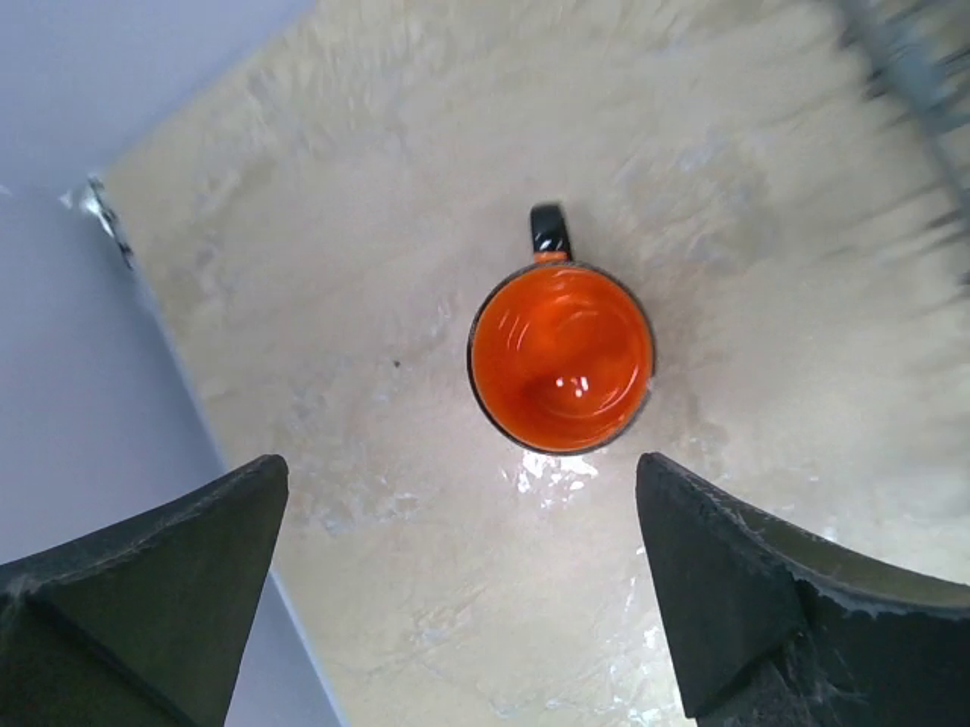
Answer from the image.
### Measure the width of the orange mug from the image. Answer in a sentence.
The estimated width of the orange mug is 87 millimetres.

### Along the viewing direction, how far away is the orange mug? Answer in a sentence.
The depth of the orange mug is 342 millimetres.

